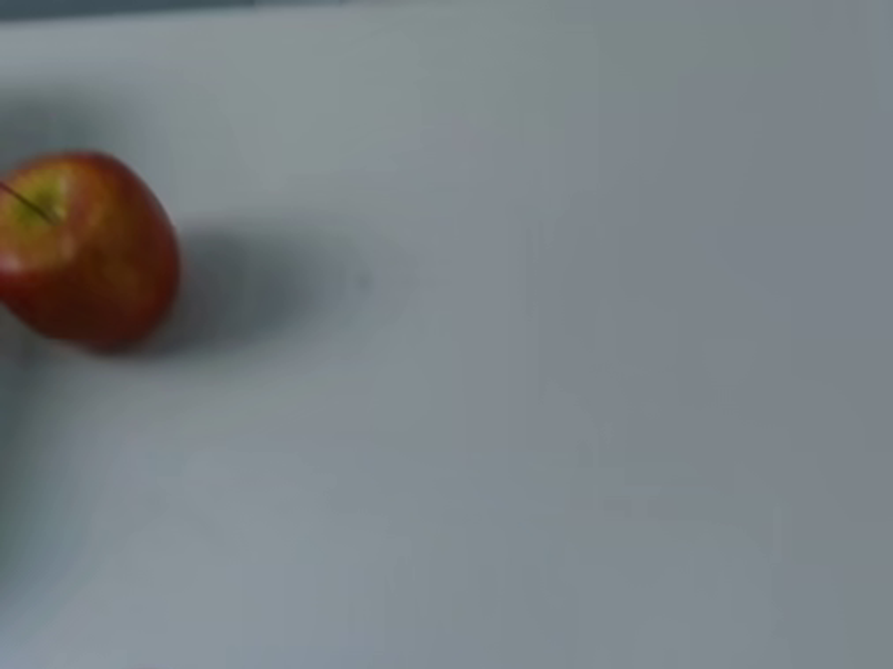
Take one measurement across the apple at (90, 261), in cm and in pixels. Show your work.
True span ≈ 8.5 cm
Opposite edges: (90, 152), (90, 348)
Span in the image = 348 - 152 = 196 px
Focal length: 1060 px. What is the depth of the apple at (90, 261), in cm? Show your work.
Distance = focal length × true span / span in the image = 1060 × 8.5 / 196 = 46.0 cm
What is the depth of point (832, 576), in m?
0.42
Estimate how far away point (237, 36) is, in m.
0.60
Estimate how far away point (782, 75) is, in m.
0.55
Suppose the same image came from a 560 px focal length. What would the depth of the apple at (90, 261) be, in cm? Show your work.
Distance = focal length × true span / span in the image = 560 × 8.5 / 196 = 24.3 cm
